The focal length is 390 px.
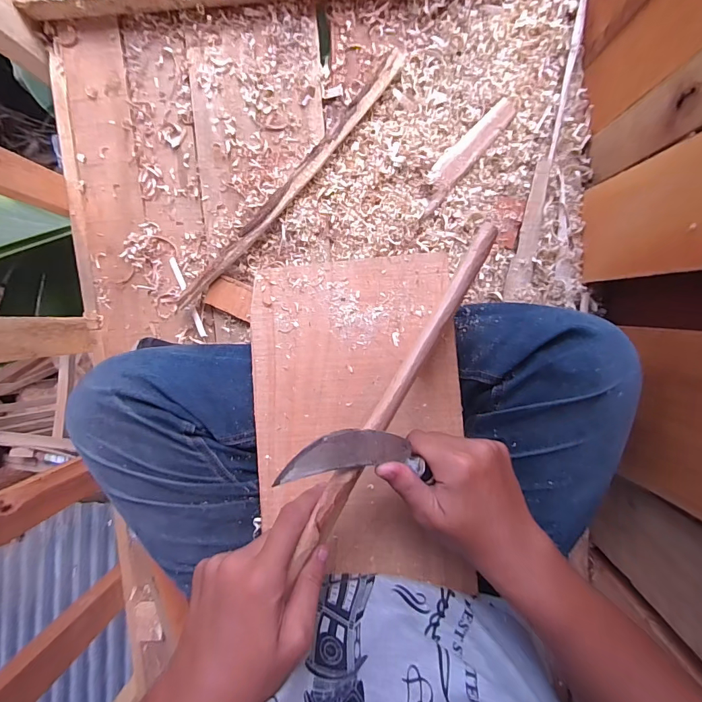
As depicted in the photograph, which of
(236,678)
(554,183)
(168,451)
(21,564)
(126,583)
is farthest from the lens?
(21,564)

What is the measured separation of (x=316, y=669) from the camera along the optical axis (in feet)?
0.907

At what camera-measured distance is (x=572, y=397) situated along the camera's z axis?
0.341 m

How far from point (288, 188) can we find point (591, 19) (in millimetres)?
416

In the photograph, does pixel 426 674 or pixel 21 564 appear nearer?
pixel 426 674

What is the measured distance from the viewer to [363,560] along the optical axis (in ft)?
1.218

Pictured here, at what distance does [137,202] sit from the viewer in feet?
1.808

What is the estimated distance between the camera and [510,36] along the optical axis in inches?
19.49

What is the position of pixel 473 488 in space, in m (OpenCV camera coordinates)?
(0.084, 0.094, 0.265)

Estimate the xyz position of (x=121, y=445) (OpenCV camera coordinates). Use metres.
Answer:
(-0.209, 0.086, 0.356)

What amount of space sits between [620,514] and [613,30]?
1.805 feet

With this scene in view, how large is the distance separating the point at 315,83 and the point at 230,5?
14.0 centimetres

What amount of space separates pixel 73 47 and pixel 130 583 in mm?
782

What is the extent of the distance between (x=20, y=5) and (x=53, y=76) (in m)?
0.073

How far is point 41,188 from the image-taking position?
1.687 feet

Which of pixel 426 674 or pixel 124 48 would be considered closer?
pixel 426 674

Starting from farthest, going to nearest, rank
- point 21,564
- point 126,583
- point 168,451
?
point 21,564
point 126,583
point 168,451

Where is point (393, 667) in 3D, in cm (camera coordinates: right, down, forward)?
(3.1, 22.9, 28.2)

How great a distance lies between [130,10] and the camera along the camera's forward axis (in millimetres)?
505

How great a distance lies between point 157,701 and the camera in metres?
0.237

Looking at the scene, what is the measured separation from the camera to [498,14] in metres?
0.491

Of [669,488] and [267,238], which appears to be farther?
[267,238]

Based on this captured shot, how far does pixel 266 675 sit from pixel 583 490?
30.6cm
